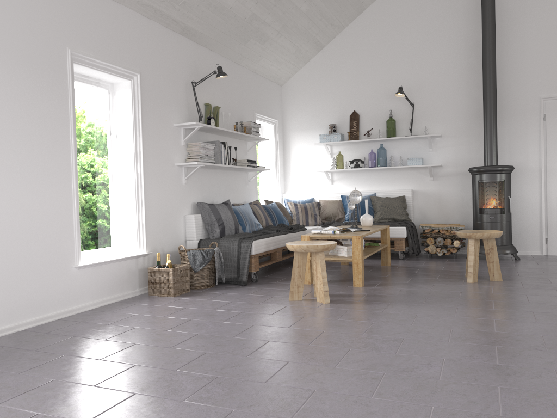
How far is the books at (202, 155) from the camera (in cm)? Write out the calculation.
Endpoints: (187, 156), (214, 155)
True size ≈ 29.4 cm
Size in the image = √((214 − 187)² + (156 − 155)²) = 27 px
Focal length ≈ 480 px
Distance from the camera = focal length × true size / size in the image = 480 × 29.4 / 27 = 522.7 cm
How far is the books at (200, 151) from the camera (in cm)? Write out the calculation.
Endpoints: (186, 151), (214, 151)
True size ≈ 30.2 cm
Size in the image = 214 − 186 = 28 px
Distance from the camera = focal length × true size / size in the image = 480 × 30.2 / 28 = 517.7 cm
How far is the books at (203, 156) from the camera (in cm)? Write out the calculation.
Endpoints: (188, 155), (214, 156)
True size ≈ 28.6 cm
Size in the image = √((214 − 188)² + (156 − 155)²) = 26 px
Distance from the camera = focal length × true size / size in the image = 480 × 28.6 / 26 = 528.0 cm
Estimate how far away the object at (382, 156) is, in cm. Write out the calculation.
Endpoints: (381, 144), (382, 167)
True size ≈ 33.3 cm
Size in the image = √((382 − 381)² + (167 − 144)²) = 23 px
Distance from the camera = focal length × true size / size in the image = 480 × 33.3 / 23 = 695.0 cm
